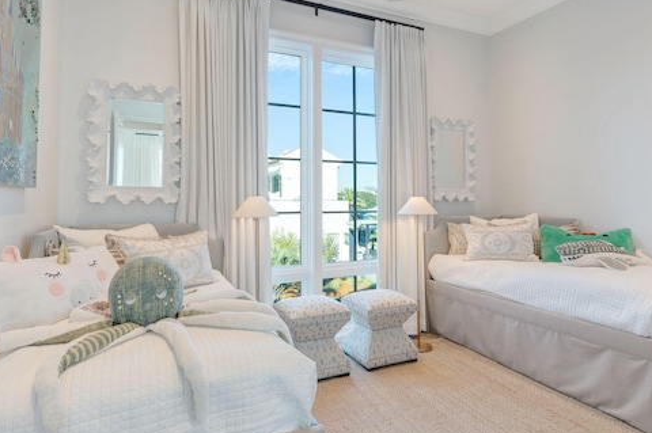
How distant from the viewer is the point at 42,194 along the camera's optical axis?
2.40 metres

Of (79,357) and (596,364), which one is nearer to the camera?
(79,357)

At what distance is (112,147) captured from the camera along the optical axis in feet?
9.36

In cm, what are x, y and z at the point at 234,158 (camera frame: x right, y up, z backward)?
(-71, 46, -308)

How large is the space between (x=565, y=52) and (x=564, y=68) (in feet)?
0.47

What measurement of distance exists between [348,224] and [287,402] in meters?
2.57

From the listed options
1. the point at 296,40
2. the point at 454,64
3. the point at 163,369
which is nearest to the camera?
the point at 163,369

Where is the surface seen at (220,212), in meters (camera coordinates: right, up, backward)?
(-0.80, 0.03, -3.05)

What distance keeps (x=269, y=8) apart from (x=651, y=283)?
3308 mm

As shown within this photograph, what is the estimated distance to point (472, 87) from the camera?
4.20 metres

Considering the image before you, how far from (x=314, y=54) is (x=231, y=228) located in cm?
172

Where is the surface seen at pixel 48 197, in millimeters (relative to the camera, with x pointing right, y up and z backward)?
(-1732, 122, -2521)

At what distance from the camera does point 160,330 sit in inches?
54.2

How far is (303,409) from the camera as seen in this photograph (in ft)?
4.32

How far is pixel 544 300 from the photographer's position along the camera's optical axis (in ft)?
8.42

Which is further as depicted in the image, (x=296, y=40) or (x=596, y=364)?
(x=296, y=40)

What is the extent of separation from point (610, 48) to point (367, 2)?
2093mm

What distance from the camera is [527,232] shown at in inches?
129

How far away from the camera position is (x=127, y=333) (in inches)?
54.1

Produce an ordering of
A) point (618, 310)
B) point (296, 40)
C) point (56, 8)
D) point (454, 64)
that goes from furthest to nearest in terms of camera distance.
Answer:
point (454, 64) > point (296, 40) > point (56, 8) > point (618, 310)

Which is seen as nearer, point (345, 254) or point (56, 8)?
point (56, 8)

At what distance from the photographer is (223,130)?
3.05 m

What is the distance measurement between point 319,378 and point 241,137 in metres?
1.87
